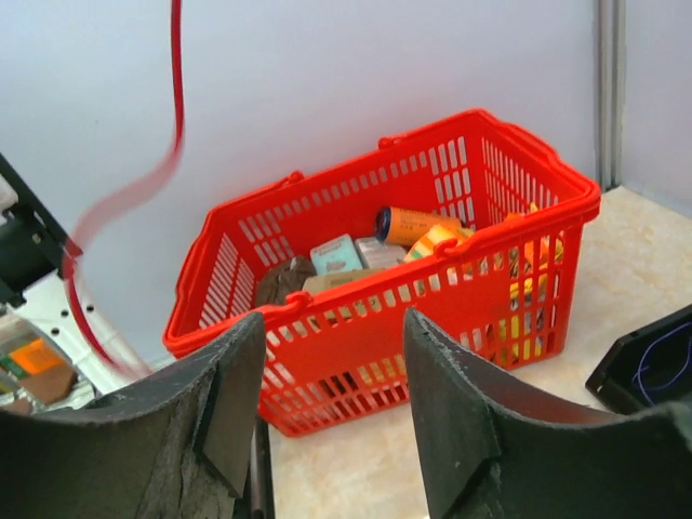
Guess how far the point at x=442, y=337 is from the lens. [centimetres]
Maybe 11.8 centimetres.

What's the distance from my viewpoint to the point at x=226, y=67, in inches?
I'd estimate 22.8 inches.

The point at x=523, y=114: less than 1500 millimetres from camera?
yes

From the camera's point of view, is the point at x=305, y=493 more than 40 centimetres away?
yes

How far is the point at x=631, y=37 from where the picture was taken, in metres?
About 0.627 metres.

